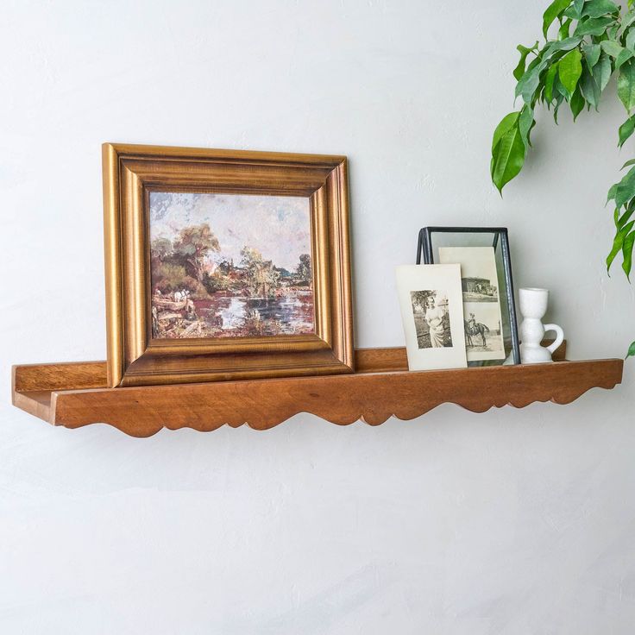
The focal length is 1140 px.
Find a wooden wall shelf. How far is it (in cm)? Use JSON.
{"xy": [298, 393], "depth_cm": 155.2}
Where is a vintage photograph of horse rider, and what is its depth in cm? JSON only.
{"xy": [479, 300], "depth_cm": 175.5}
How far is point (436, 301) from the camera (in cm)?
172.4
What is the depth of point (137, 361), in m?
1.589
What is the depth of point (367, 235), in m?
1.767
